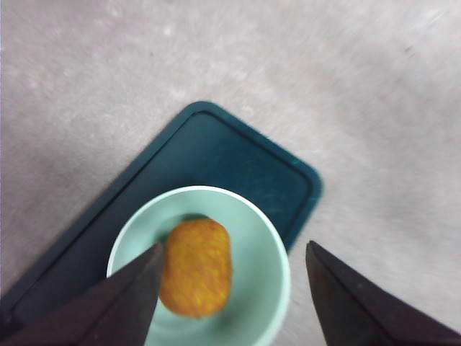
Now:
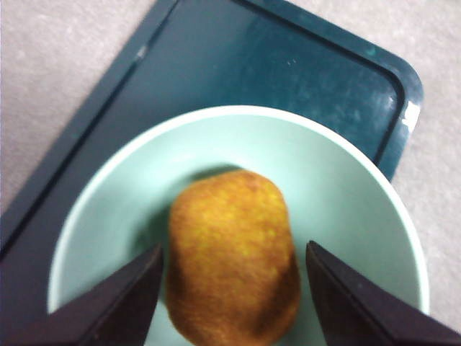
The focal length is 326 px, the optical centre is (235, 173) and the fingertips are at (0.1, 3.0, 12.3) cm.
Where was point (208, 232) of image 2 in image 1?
[186, 246]
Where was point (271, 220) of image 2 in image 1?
[219, 246]
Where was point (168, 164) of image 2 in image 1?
[171, 210]
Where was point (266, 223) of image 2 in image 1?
[216, 247]
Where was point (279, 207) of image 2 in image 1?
[225, 240]
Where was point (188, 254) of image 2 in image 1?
[174, 257]
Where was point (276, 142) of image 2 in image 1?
[228, 206]
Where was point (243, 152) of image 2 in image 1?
[211, 210]
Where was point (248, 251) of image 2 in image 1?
[204, 259]
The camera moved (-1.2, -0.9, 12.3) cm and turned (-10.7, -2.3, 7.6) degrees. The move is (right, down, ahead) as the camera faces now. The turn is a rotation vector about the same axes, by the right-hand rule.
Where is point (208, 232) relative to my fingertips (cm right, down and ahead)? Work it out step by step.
In image 1: (186, 246)
Lens distortion: small
With the camera's turn undone = (186, 246) rotated by (10.7, 2.3, -7.6) degrees = (206, 189)
Disparity in y = 189 - 232 = -43 px
Pixels from centre = 189 - 173 = 16 px
Depth = (focal length * move down - pixels from centre * move ahead) / disparity = (326 * (-0.9) - 16 * 12.3) / (-43) = (-293.4 - 196.8) / (-43) = -490.2 / (-43) = 11.4 cm
Right of the camera = (x - centre x) * depth / focal length = (208 - 235) * 11.4 / 326 = -0.9 cm
Down from the camera = (y - centre y) * depth / focal length = (232 - 173) * 11.4 / 326 = 2.1 cm
From the fingertips = (right, down, depth) - fingertips = (-0.9, 2.1, 11.4) - (0.1, 3.0, 12.3) = (-1.0, -0.9, -0.9) cm
Would closing now pinch that exact spot? maybe
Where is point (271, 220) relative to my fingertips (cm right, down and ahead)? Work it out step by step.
In image 1: (219, 246)
Lens distortion: small
With the camera's turn undone = (219, 246) rotated by (10.7, 2.3, -7.6) degrees = (238, 185)
Disparity in y = 185 - 220 = -35 px
Pixels from centre = 185 - 173 = 12 px
Depth = (focal length * move down - pixels from centre * move ahead) / disparity = (326 * (-0.9) - 12 * 12.3) / (-35) = (-293.4 - 147.6) / (-35) = -441 / (-35) = 12.6 cm
Right of the camera = (x - centre x) * depth / focal length = (271 - 235) * 12.6 / 326 = 1.4 cm
Down from the camera = (y - centre y) * depth / focal length = (220 - 173) * 12.6 / 326 = 1.8 cm
From the fingertips = (right, down, depth) - fingertips = (1.4, 1.8, 12.6) - (0.1, 3.0, 12.3) = (1.3, -1.2, 0.3) cm
Would closing now pinch that exact spot? maybe
